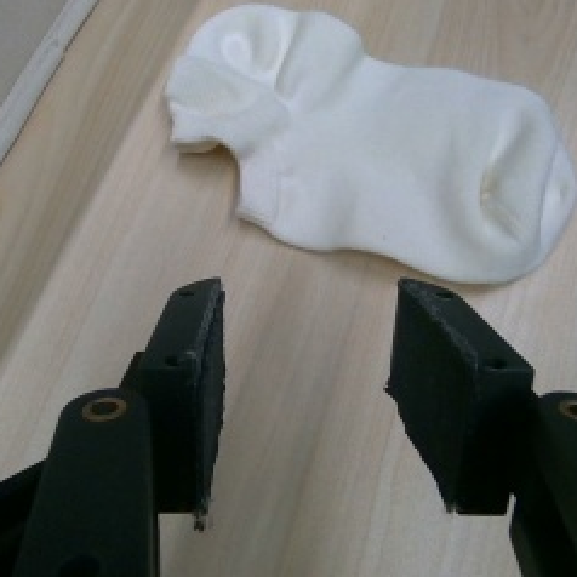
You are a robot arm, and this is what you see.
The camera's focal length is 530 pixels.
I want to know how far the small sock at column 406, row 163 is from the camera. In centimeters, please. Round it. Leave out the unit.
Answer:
19
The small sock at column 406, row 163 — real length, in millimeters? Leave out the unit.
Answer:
148
